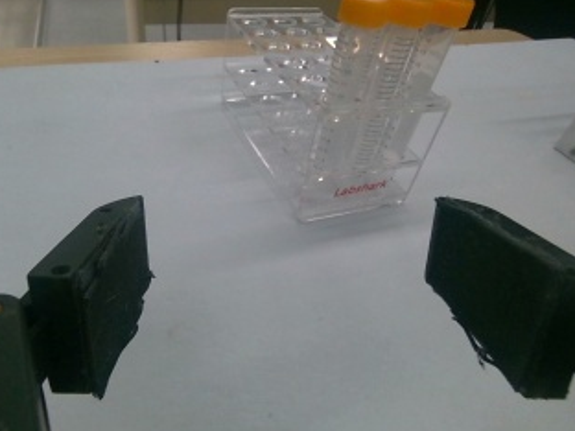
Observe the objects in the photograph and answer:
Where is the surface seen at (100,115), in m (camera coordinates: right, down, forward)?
(-0.144, -0.077, 0.293)

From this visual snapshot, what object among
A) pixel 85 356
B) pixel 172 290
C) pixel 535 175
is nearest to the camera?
pixel 85 356

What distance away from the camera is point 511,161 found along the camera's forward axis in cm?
33.3

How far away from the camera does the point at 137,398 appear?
5.90 inches

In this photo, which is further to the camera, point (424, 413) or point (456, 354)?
point (456, 354)

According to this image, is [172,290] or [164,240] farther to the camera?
[164,240]

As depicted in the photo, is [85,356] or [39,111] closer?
[85,356]

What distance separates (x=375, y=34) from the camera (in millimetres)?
180

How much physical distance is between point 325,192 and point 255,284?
2.73 inches

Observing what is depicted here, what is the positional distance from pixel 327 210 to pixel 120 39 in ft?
7.496

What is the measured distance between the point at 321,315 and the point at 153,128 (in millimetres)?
190

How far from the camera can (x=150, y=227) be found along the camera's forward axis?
0.710 ft

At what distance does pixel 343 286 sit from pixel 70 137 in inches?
8.28

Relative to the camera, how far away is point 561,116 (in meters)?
0.409

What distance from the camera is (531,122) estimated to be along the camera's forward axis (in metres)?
0.390

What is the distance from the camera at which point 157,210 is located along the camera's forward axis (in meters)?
0.227

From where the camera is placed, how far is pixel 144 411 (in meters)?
0.147

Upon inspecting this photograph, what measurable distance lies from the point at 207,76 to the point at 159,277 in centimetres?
24.0

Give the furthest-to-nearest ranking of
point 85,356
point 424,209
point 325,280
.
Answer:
point 424,209, point 325,280, point 85,356

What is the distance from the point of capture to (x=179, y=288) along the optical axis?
0.625 feet

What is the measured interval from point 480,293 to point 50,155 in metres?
0.259

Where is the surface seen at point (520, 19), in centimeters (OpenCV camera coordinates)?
(73.4, -62.4, 134.1)

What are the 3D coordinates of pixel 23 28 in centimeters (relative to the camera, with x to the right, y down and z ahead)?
(-146.5, -104.2, 205.4)
